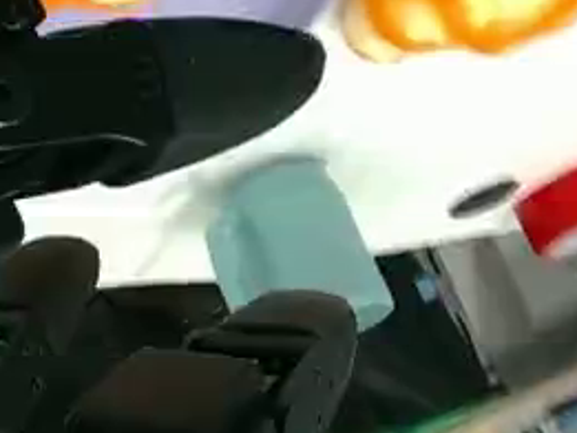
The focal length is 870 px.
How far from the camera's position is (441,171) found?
0.604 meters

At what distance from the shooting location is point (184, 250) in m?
0.584

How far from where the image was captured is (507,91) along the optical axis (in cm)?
52.8

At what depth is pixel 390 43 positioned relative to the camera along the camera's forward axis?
373mm

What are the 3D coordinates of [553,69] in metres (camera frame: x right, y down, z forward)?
(0.149, -0.082, 0.522)

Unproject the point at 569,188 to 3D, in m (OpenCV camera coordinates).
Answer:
(0.214, -0.020, 0.700)

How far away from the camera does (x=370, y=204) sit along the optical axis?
61.6 cm

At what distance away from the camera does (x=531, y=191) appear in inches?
28.18

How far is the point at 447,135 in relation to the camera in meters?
0.553

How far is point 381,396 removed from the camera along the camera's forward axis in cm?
105.3

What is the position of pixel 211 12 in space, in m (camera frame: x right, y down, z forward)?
(-0.031, -0.079, 0.342)

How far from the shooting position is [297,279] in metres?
0.467
